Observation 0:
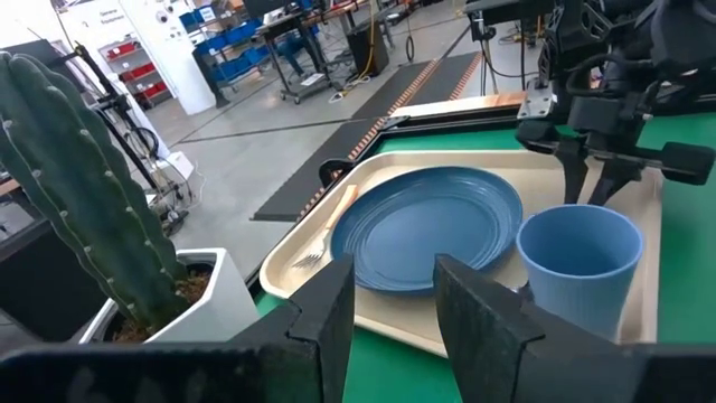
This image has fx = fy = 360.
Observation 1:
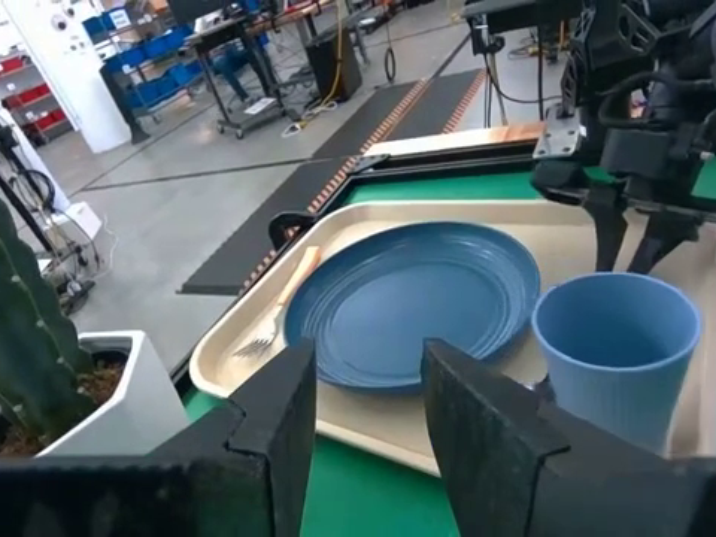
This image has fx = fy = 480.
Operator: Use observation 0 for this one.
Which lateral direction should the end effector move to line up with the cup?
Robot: Right.
